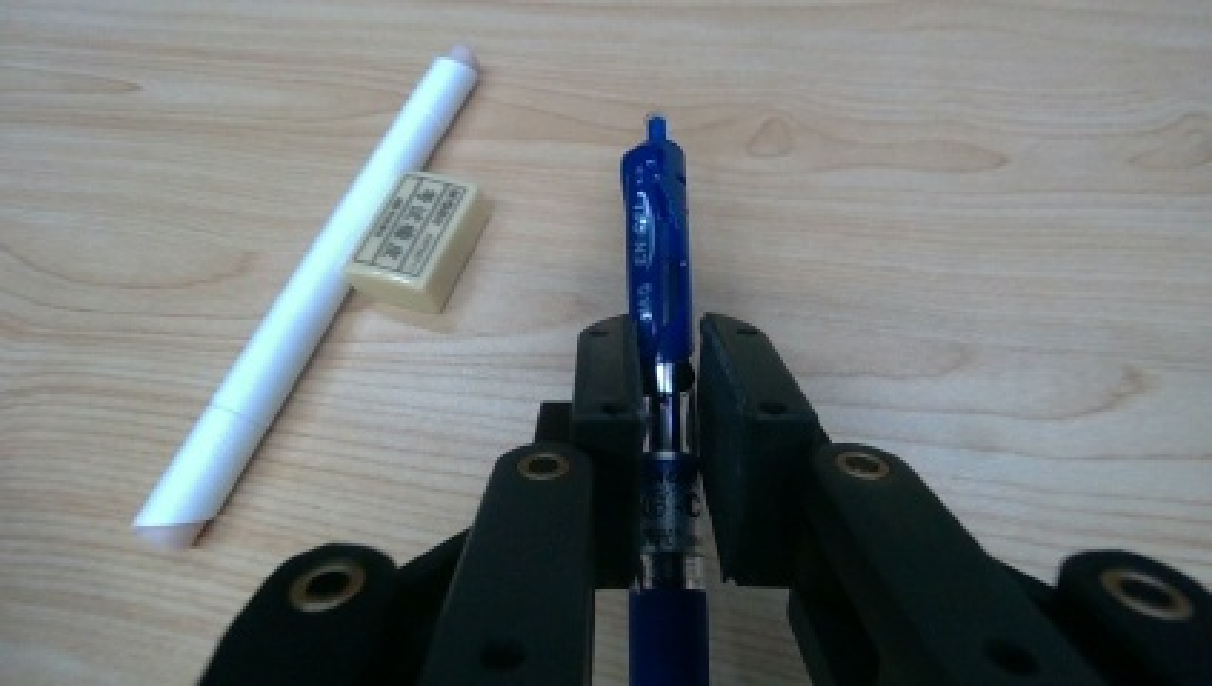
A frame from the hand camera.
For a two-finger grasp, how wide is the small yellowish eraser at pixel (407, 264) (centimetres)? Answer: Around 2.3 cm across.
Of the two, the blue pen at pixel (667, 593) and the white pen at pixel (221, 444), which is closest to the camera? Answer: Should be the blue pen.
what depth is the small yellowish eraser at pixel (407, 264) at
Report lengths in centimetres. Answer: The small yellowish eraser at pixel (407, 264) sits about 14.3 cm away.
